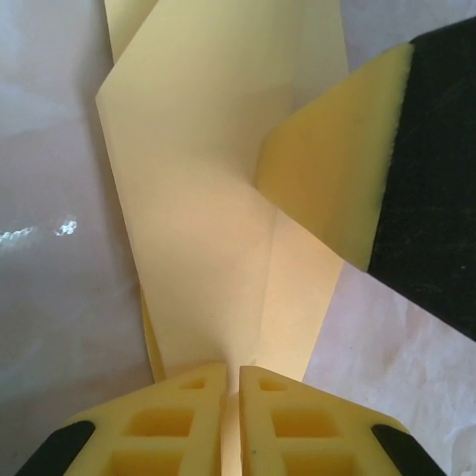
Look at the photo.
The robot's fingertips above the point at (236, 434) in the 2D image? yes
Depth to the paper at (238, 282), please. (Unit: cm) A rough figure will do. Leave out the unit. 11
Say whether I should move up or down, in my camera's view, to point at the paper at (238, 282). up
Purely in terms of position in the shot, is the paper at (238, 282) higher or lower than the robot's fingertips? higher
